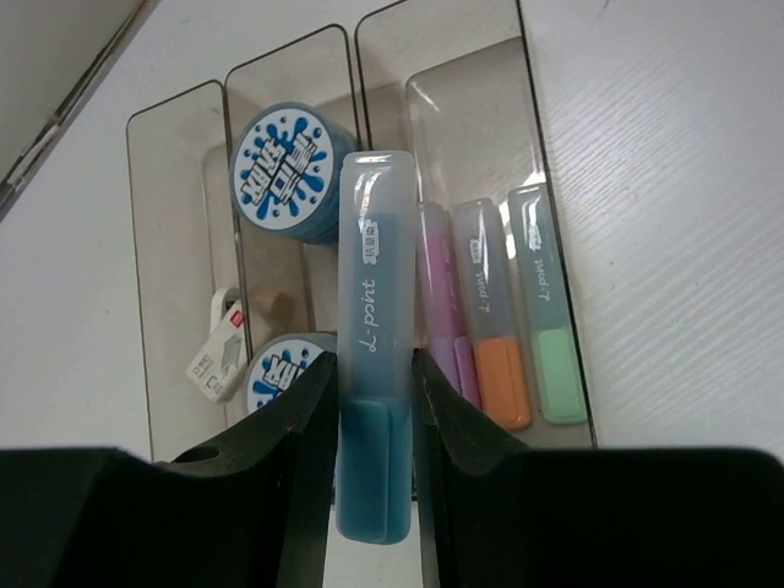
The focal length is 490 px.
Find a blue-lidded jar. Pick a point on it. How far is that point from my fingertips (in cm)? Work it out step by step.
Where the fingertips would meet: pixel (377, 360), depth ≈ 14.9 cm
Blue-lidded jar: pixel (289, 152), depth ≈ 22.6 cm
Forward = object depth − fingertip depth = 22.6 − 14.9 = 7.7 cm
Right of the fingertips ≈ -4.4 cm
Down from the fingertips ≈ -8.7 cm
Straight-line distance = √(forward² + right² + down²) = √(7.7² + (-4.4)² + (-8.7)²) = 12.4 cm
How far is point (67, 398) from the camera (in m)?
0.395
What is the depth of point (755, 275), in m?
0.211
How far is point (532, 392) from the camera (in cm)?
23.7
